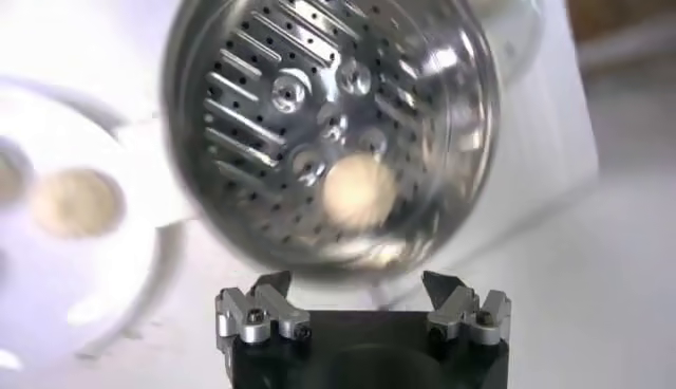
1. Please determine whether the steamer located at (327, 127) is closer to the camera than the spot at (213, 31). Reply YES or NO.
NO
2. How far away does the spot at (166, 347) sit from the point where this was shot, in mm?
Looks like 464 millimeters.
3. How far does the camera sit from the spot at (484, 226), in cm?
It's roughly 61.8 centimeters from the lens.
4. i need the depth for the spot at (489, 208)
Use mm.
About 628 millimeters from the camera.
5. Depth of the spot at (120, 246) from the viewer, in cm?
It's 43.5 centimeters away.
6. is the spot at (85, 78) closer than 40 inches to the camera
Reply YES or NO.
YES
